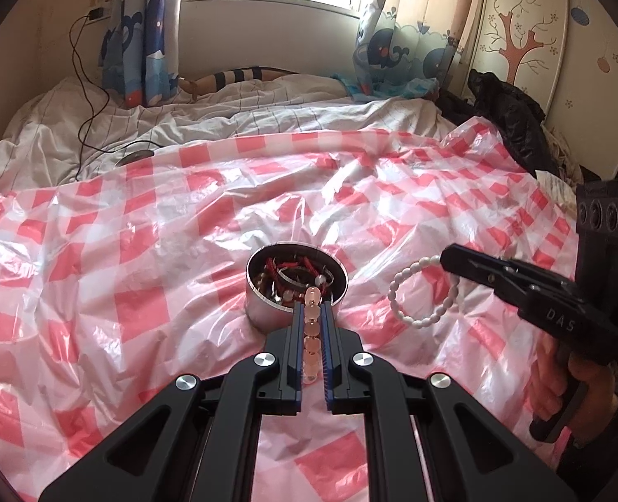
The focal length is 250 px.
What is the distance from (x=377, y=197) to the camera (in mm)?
436

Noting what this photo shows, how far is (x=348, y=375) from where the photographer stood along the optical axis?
77 millimetres

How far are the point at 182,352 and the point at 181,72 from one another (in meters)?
0.929

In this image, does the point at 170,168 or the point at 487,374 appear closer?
the point at 487,374

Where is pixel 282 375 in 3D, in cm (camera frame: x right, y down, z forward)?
(-0.9, 4.1, 7.7)

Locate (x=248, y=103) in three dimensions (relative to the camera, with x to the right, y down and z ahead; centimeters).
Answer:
(-17.8, -43.6, 64.5)

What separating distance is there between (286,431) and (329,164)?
1.436 feet

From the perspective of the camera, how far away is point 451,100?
861 millimetres

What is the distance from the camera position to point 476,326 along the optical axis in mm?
255

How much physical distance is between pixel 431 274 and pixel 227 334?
0.245 metres

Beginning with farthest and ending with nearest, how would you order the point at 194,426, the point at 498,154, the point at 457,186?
the point at 498,154
the point at 457,186
the point at 194,426

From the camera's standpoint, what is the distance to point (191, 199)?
0.334 meters

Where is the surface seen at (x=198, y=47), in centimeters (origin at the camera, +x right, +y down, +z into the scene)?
(-39.7, -73.0, 62.8)

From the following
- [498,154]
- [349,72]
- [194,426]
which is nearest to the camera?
[194,426]

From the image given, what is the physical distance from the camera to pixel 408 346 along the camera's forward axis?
0.747 feet

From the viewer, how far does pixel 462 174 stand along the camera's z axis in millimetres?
585

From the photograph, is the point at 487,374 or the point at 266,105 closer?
the point at 487,374

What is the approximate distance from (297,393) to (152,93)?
2.668 ft

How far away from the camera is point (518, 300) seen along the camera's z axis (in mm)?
104

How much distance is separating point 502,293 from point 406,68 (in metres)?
1.324

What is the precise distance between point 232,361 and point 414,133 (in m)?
0.803

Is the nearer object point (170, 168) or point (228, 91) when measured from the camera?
point (170, 168)

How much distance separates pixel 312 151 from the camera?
1.619 feet
